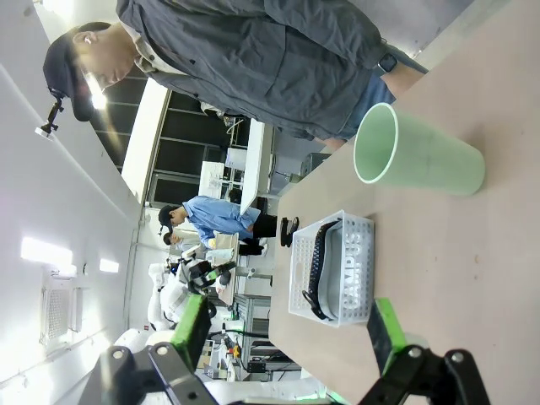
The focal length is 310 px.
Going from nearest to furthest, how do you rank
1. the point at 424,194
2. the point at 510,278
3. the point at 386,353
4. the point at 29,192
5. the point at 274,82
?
the point at 386,353, the point at 510,278, the point at 424,194, the point at 274,82, the point at 29,192

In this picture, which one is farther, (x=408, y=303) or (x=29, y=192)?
(x=29, y=192)

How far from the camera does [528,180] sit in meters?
0.245

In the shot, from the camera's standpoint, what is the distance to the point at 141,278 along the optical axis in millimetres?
5725

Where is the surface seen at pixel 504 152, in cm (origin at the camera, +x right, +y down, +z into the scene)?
(28.5, -7.1, 28.0)

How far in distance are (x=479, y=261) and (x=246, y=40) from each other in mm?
538

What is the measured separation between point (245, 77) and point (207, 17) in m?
0.145

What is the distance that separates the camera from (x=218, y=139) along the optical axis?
536.2cm

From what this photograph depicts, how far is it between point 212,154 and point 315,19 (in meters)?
5.110

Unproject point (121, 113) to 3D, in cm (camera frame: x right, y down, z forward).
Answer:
(-242.8, -167.6, 465.2)

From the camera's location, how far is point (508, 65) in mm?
257

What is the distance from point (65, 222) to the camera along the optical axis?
3548 millimetres

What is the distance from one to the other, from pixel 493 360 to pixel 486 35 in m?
0.410

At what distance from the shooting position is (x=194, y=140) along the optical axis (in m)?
5.344

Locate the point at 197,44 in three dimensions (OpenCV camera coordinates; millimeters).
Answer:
(-128, -322, 521)

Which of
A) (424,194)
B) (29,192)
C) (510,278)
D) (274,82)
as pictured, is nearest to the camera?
(510,278)

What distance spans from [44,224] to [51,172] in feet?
2.115

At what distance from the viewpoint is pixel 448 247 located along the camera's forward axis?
36.6cm

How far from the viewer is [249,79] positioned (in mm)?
585

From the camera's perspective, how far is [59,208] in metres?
3.385

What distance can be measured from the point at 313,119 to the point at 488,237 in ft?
1.567

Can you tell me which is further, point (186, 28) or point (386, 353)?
point (186, 28)

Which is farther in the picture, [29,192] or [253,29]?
[29,192]
